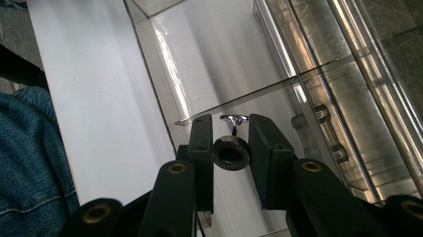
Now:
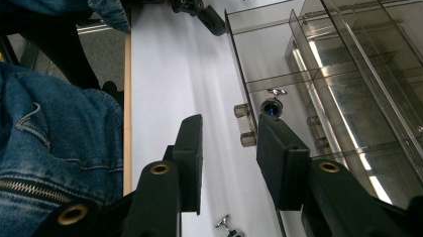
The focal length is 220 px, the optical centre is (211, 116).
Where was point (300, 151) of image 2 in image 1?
on the gripper
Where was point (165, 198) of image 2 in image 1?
on the gripper
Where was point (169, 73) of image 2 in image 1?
[96, 66]
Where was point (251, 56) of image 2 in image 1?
[205, 21]
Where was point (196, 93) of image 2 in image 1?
[137, 91]
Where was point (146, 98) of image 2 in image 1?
[76, 108]
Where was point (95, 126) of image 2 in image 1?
[29, 150]
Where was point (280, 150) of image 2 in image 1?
on the gripper
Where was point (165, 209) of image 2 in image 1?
on the gripper
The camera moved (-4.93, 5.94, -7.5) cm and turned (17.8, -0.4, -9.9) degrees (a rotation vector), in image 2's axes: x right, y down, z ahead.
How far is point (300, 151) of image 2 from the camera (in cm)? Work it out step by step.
In image 1: it moves with the camera, so can't triangulate
Estimated depth ≈ 7.1 cm
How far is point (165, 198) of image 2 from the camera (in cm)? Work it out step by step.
In image 1: it moves with the camera, so can't triangulate
Estimated depth ≈ 5.6 cm
